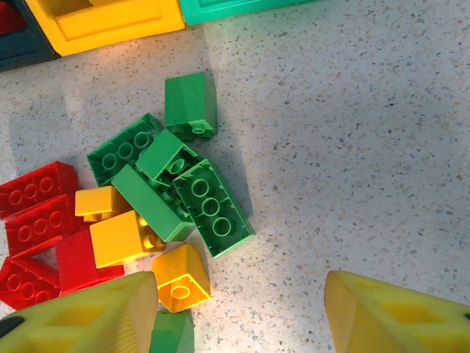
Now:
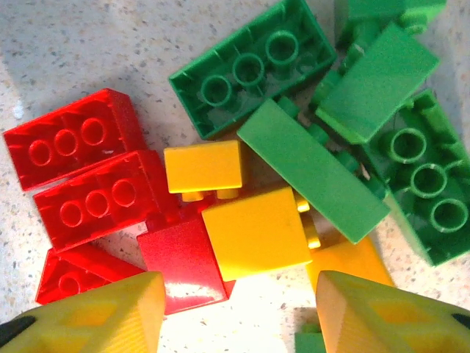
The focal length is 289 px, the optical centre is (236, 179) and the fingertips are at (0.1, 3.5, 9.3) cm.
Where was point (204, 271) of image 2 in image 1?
[87, 262]
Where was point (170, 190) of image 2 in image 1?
[75, 214]
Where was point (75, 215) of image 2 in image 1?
[26, 234]
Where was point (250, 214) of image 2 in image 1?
[113, 225]
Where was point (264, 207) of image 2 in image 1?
[120, 221]
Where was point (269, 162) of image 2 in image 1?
[124, 196]
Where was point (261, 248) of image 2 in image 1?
[117, 246]
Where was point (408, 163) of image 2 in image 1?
[200, 198]
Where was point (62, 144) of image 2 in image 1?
[28, 192]
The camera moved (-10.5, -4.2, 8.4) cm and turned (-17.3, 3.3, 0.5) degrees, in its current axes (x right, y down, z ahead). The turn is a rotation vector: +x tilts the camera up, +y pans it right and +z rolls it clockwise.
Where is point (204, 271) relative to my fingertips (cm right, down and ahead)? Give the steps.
Same point in image 1: (87, 262)
Lens distortion: small
With the camera's turn undone = (87, 262) rotated by (17.3, -3.3, -0.5) degrees = (72, 175)
Disparity in x = 72 - 204 = -132 px
Pixels from centre = 72 - 236 = -164 px
Depth = (focal length * move right - pixels from centre * move ahead) / disparity = (289 * (-10.5) - (-164) * 8.4) / (-132) = (-3034.5 - (-1377.6)) / (-132) = -1656.9 / (-132) = 12.6 cm
Right of the camera = (x - centre x) * depth / focal length = (204 - 236) * 12.6 / 289 = -1.4 cm
Down from the camera = (y - centre y) * depth / focal length = (271 - 179) * 12.6 / 289 = 4.0 cm
From the fingertips = (right, down, depth) - fingertips = (-1.4, 4.0, 12.6) - (0.1, 3.5, 9.3) = (-1.5, 0.5, 3.3) cm
Between the fingers? no
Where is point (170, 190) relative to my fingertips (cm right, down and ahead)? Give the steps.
Same point in image 1: (75, 214)
Lens distortion: small
With the camera's turn undone = (75, 214) rotated by (17.3, -3.3, -0.5) degrees = (51, 127)
Disparity in x = 51 - 170 = -119 px
Pixels from centre = 51 - 236 = -185 px
Depth = (focal length * move right - pixels from centre * move ahead) / disparity = (289 * (-10.5) - (-185) * 8.4) / (-119) = (-3034.5 - (-1554)) / (-119) = -1480.5 / (-119) = 12.4 cm
Right of the camera = (x - centre x) * depth / focal length = (170 - 236) * 12.4 / 289 = -2.8 cm
Down from the camera = (y - centre y) * depth / focal length = (190 - 179) * 12.4 / 289 = 0.5 cm
From the fingertips = (right, down, depth) - fingertips = (-2.8, 0.5, 12.4) - (0.1, 3.5, 9.3) = (-2.9, -3.0, 3.1) cm
Between the fingers? no
